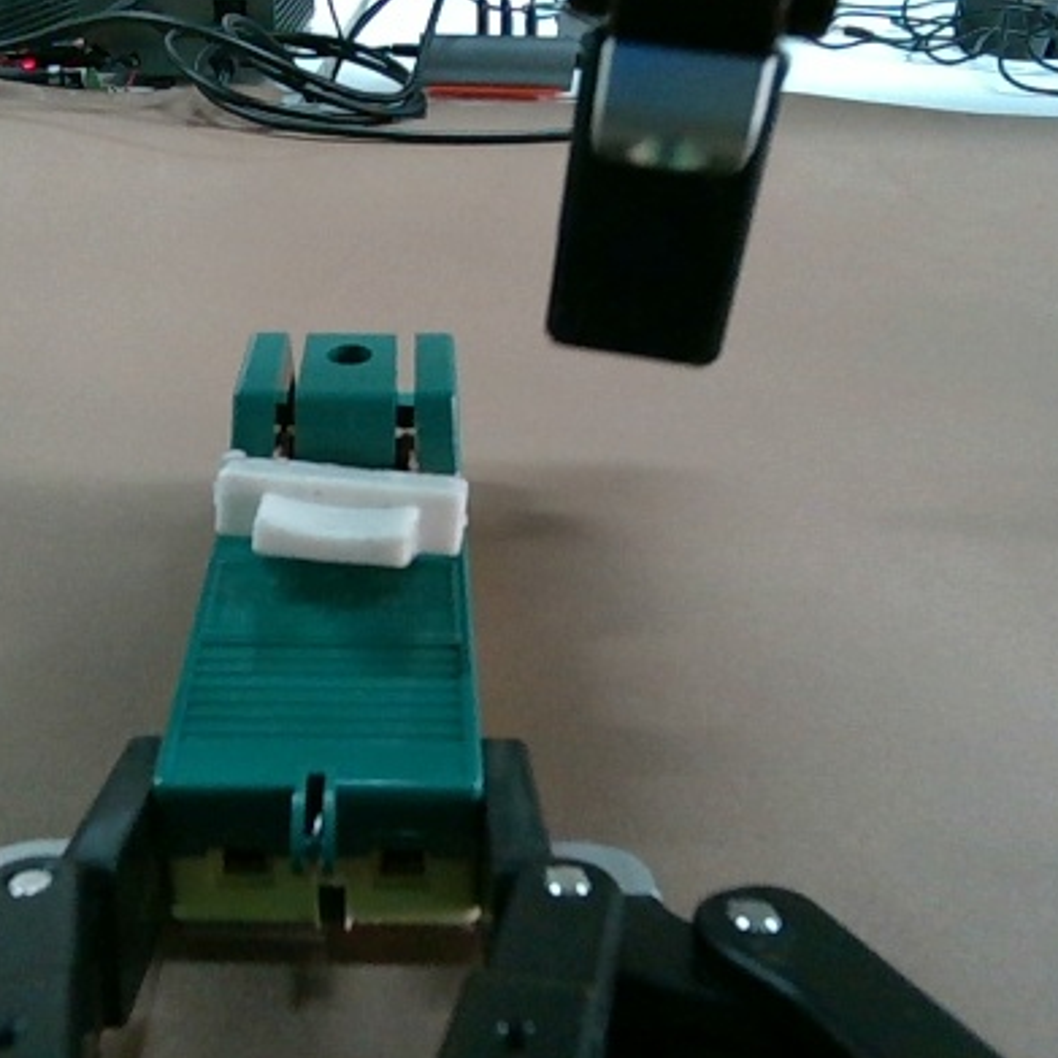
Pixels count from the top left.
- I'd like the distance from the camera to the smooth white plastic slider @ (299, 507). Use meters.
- 0.155m
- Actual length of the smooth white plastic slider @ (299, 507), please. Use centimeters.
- 3.7cm
